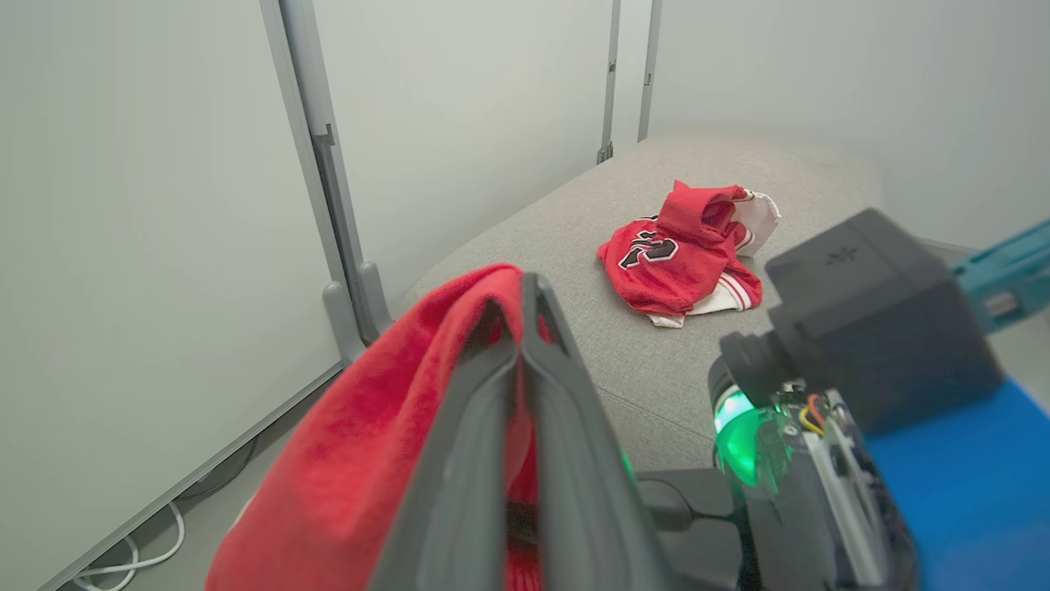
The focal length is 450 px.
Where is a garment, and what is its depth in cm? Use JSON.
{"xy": [679, 276], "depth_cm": 46.8}
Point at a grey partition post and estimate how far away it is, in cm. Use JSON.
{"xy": [300, 7], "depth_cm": 61.8}
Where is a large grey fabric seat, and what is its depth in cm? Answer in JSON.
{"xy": [646, 360], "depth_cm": 44.0}
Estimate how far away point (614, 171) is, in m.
0.903
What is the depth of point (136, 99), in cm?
48.8
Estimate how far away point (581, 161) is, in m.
1.515
